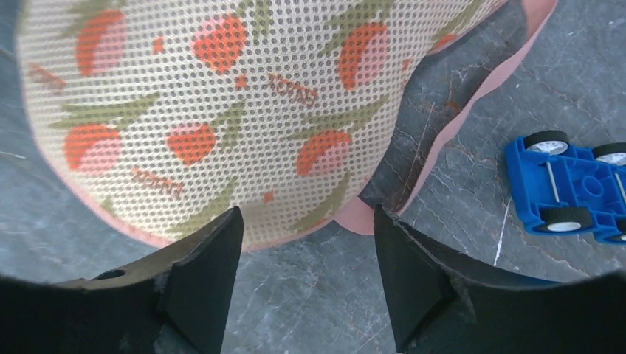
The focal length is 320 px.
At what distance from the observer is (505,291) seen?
1.93 inches

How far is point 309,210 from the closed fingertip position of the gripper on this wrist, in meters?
0.015

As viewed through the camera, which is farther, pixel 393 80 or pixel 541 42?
pixel 541 42

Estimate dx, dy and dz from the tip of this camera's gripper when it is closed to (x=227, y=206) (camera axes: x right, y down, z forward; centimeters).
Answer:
(-3.9, -0.3, 0.7)

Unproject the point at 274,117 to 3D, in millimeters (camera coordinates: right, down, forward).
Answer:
(-17, -27, 143)

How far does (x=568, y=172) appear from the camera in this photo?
0.188m

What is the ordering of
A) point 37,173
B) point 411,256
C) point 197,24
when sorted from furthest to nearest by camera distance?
point 37,173 → point 197,24 → point 411,256

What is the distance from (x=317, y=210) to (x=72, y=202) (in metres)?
0.150

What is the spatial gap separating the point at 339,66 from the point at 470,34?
0.366 ft

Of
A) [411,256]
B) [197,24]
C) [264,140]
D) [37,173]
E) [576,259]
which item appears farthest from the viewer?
[576,259]

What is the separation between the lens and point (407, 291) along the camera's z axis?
0.099 metres

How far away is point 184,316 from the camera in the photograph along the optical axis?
8.0cm

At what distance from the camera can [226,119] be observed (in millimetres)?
140

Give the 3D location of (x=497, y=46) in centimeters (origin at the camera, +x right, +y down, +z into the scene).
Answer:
(11.7, -8.3, 20.0)

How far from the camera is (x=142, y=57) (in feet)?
0.430

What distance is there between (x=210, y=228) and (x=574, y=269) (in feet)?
0.891

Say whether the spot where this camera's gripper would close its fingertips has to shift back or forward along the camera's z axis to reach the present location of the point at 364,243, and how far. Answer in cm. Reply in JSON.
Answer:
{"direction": "forward", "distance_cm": 6.7}

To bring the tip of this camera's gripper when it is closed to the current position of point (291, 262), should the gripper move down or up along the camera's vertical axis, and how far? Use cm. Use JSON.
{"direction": "down", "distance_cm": 4.0}

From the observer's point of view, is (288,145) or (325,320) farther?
(325,320)

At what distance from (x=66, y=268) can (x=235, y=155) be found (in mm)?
146

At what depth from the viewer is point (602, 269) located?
24.2 cm

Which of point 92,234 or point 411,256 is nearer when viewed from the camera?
point 411,256

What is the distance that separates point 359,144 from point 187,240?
0.090m

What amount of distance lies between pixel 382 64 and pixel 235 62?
0.064 meters

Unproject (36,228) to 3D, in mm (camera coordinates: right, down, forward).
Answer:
(-168, 31, 193)

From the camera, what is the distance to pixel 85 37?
0.132 meters

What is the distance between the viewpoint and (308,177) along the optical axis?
0.517ft
